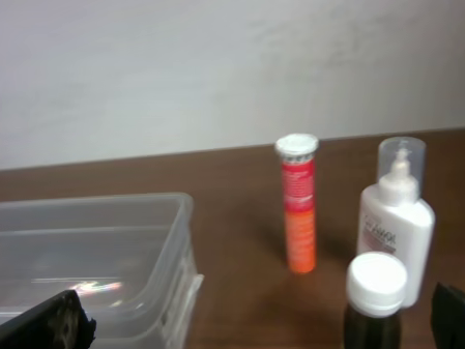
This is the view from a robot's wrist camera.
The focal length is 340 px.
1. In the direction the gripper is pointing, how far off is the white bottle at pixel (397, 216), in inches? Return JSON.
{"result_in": 6}
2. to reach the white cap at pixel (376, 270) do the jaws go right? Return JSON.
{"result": true}
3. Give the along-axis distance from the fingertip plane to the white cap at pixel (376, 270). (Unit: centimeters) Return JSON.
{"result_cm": 7}
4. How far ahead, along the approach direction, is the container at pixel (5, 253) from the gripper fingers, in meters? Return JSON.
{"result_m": 0.23}
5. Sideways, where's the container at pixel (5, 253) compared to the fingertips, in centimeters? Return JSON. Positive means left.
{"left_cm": 26}
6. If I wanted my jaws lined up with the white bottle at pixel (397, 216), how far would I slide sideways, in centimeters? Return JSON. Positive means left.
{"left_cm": -11}
